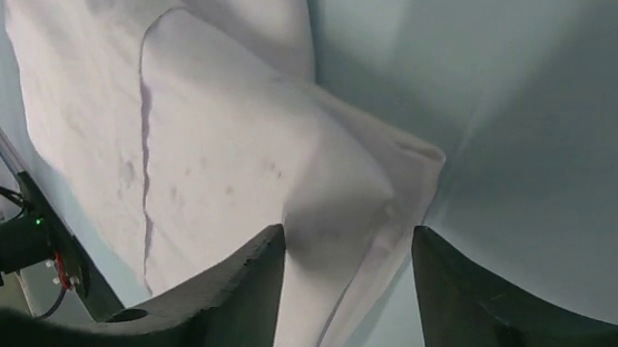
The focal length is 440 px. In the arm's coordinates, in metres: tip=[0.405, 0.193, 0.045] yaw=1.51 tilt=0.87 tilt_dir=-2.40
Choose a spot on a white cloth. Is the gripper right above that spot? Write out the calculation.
White cloth: at (236, 146)
Spot straight below the gripper: (350, 225)
Offset right in the picture: about -0.056 m
Offset up in the picture: about 0.020 m
Picture right, in the arm's axes = (cos(yaw), sin(yaw)) = (cos(1.51), sin(1.51)) = (0.061, 0.998)
Picture up, in the arm's axes = (-sin(yaw), cos(yaw)) = (-0.998, 0.061)
Move = offset right * picture right + offset up * picture up = -0.056 * (0.061, 0.998) + 0.020 * (-0.998, 0.061) = (-0.023, -0.055) m
Target = tip + move = (0.405, 0.193) + (-0.023, -0.055) = (0.382, 0.138) m
Distance to move = sqrt((-0.023)^2 + (-0.055)^2) = 0.060 m
Lined up (within 0.02 m)? 0.060 >= 0.02, so no
